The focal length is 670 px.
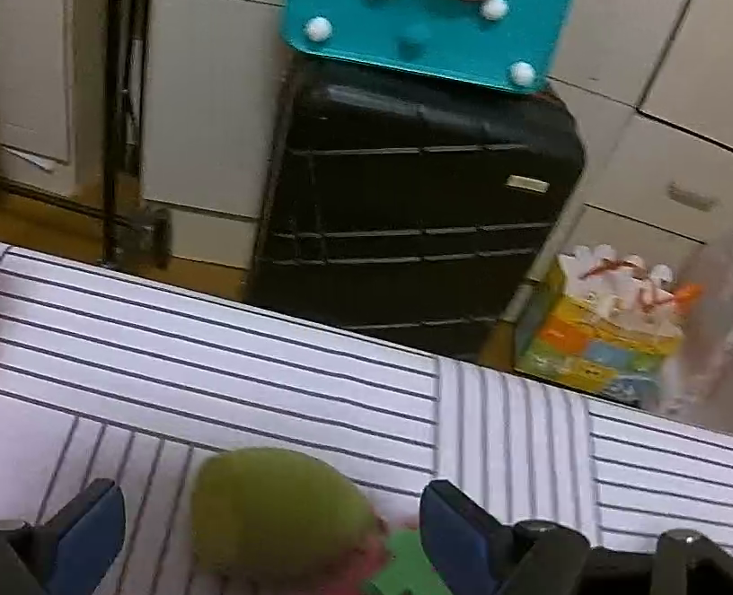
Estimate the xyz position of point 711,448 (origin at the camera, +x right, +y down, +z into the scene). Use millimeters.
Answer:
(162, 66, 276)

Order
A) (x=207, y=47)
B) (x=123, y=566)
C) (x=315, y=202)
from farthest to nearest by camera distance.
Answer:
1. (x=207, y=47)
2. (x=315, y=202)
3. (x=123, y=566)

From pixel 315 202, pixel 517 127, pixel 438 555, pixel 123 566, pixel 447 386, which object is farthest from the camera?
pixel 315 202

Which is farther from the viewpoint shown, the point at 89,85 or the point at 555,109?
the point at 89,85

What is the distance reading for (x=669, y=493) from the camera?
25.1cm

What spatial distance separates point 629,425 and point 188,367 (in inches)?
7.19

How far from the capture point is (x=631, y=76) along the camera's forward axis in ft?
2.787

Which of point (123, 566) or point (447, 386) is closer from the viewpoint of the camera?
point (123, 566)

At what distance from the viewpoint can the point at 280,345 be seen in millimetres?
245

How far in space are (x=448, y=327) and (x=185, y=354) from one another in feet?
2.225

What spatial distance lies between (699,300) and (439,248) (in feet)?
1.740

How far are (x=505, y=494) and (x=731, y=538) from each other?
4.54 inches

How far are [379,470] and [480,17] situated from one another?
0.551 metres

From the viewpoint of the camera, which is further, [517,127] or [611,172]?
[611,172]

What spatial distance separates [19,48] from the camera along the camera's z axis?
928 mm

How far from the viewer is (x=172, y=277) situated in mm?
1090

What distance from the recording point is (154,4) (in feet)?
2.566

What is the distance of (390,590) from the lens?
0.522 ft

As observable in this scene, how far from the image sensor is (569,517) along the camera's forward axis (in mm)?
230

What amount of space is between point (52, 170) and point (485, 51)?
81.8cm

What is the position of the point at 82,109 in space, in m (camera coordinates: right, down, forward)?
(-0.477, -0.332, 1.048)

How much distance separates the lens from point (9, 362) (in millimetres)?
205

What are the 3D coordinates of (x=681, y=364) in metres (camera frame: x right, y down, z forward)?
(0.542, 0.106, 1.055)
